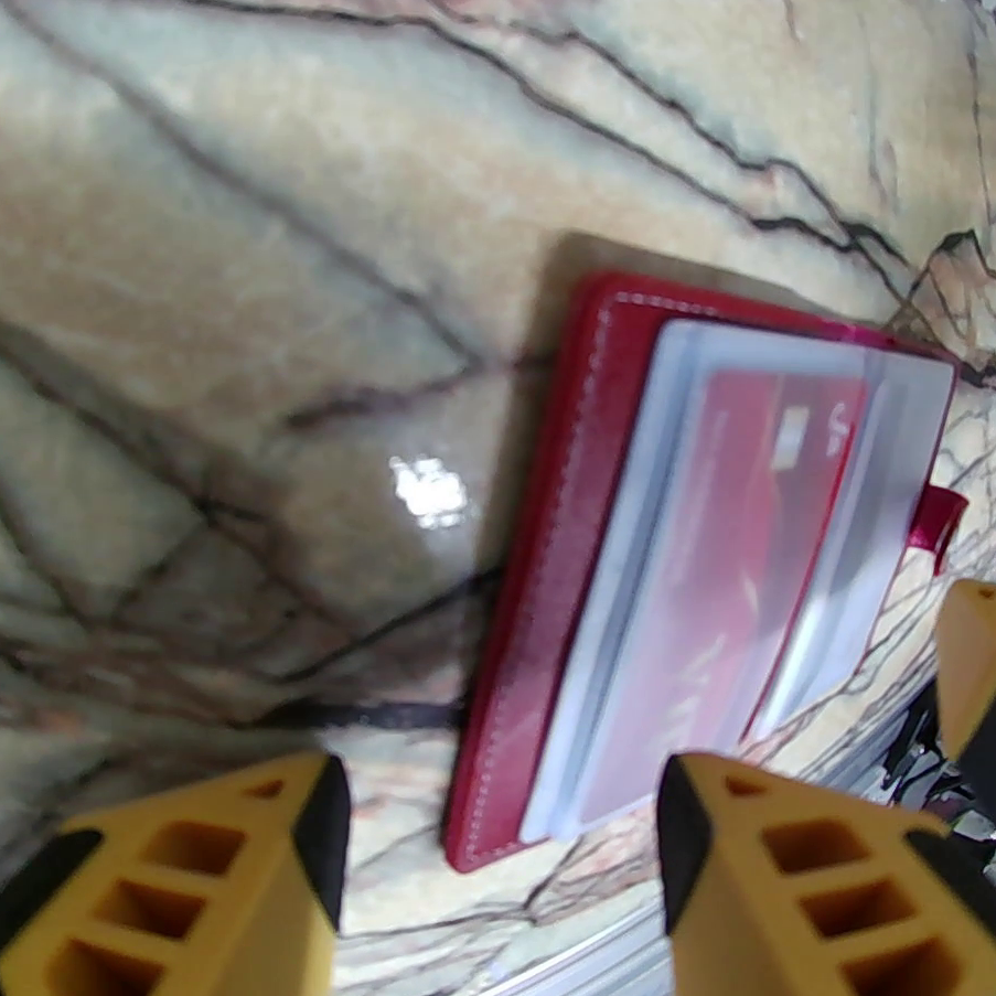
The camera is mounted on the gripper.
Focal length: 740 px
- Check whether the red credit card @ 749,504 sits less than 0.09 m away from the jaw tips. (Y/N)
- Y
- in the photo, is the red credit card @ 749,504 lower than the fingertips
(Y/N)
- N
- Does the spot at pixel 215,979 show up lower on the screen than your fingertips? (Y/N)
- Y
